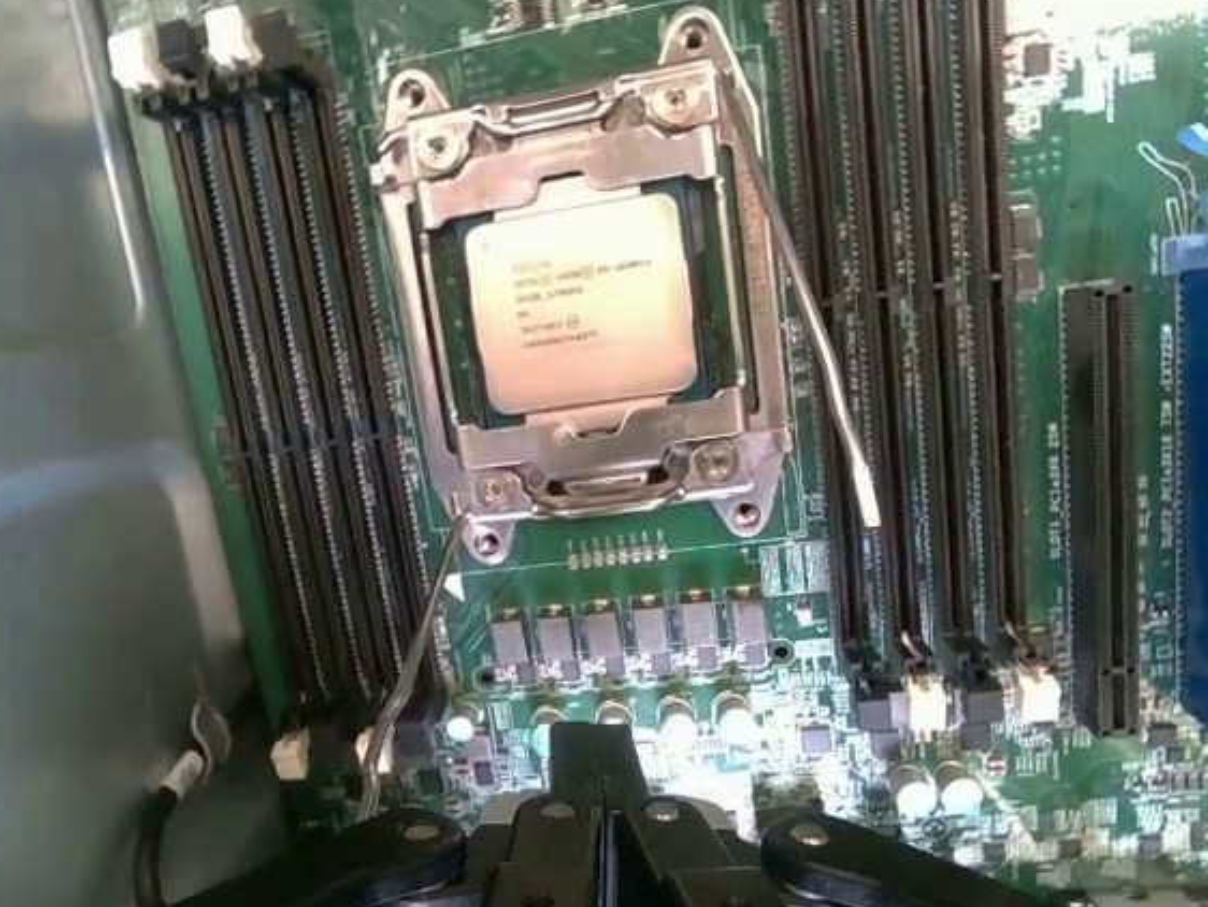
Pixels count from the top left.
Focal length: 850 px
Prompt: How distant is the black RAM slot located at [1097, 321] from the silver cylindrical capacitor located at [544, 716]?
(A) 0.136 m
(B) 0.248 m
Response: (A) 0.136 m

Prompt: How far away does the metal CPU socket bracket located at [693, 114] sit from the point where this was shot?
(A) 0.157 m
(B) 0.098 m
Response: (A) 0.157 m

